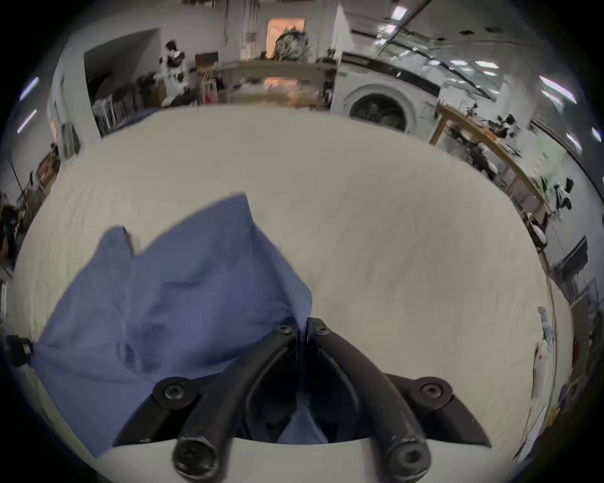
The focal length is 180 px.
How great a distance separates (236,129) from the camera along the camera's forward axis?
13.90 inches

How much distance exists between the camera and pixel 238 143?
0.31 m

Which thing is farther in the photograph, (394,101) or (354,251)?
(394,101)

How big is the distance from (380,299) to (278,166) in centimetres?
23.4

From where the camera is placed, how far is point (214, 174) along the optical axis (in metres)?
0.24

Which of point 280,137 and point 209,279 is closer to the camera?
point 209,279

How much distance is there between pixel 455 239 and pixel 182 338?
14.34 inches

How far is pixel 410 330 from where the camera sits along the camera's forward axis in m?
0.14

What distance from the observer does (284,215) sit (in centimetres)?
20.9

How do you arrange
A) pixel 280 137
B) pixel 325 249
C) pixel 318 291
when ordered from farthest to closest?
1. pixel 280 137
2. pixel 325 249
3. pixel 318 291

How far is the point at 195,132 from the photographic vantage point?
13.66 inches

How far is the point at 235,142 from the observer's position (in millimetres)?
311

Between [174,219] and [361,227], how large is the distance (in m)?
0.24

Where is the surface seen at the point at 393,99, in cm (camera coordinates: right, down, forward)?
(50.7, -79.3, 70.1)

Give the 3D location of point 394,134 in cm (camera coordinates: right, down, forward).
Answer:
(29.0, -33.8, 45.1)

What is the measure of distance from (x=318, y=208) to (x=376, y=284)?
0.369ft

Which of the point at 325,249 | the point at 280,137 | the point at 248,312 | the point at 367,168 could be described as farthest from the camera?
the point at 280,137

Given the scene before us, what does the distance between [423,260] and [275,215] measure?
192mm

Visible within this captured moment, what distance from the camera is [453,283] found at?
0.568ft

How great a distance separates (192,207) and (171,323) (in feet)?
0.49

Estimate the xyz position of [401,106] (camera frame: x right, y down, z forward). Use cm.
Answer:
(56.5, -76.2, 71.7)

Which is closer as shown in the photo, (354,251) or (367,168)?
(354,251)

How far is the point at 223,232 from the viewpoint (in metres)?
0.15
